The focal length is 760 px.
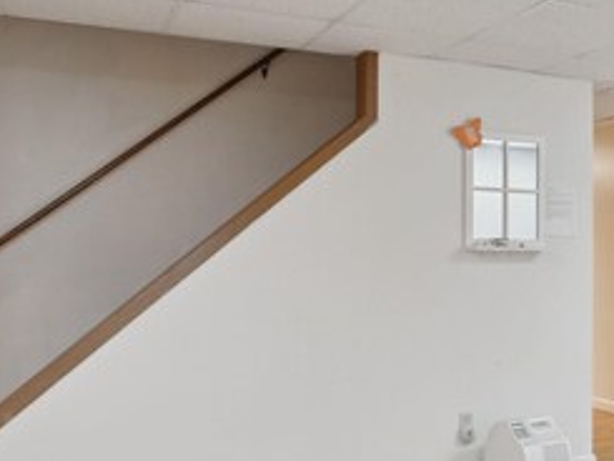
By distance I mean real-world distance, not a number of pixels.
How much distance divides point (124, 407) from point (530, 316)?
2.18 meters

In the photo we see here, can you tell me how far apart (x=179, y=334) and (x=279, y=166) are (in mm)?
1401

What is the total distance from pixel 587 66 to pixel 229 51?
2.06 m

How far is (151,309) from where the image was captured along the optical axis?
141 inches

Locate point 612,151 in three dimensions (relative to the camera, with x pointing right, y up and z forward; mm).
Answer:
(2449, 634, 5753)

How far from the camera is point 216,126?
455 cm

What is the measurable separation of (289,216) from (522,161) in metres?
1.39

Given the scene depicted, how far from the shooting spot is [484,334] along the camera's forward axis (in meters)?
4.08

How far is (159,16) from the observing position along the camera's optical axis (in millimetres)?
3508

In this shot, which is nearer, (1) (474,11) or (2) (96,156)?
(1) (474,11)

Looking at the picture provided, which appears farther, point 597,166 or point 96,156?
point 597,166

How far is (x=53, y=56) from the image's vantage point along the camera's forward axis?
4343mm

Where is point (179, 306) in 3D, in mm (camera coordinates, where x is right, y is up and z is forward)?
(-558, -352, 3606)

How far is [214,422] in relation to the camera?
3.65m

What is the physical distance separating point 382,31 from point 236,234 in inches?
46.3

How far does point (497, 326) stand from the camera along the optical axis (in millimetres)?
4099

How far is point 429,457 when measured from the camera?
13.0 ft

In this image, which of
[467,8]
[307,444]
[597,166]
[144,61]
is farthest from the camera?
[597,166]

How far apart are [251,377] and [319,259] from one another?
653mm

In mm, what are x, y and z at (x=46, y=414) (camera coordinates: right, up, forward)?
(-1076, -786, 3432)

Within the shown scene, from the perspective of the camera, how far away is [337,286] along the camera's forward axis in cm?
383

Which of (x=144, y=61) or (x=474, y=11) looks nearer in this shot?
(x=474, y=11)

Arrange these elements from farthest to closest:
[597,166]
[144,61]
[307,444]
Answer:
[597,166], [144,61], [307,444]
